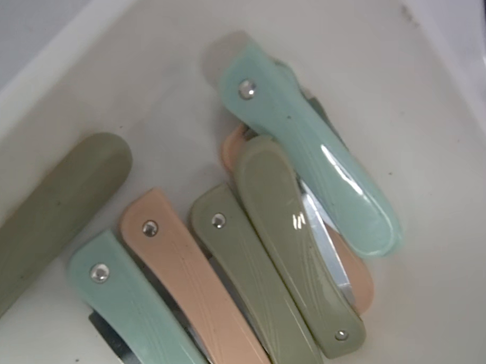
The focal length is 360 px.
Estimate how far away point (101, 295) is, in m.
0.125
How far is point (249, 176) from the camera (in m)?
0.133
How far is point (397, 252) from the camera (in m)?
0.166
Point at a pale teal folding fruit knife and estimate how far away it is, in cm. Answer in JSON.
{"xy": [261, 94], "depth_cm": 13.1}
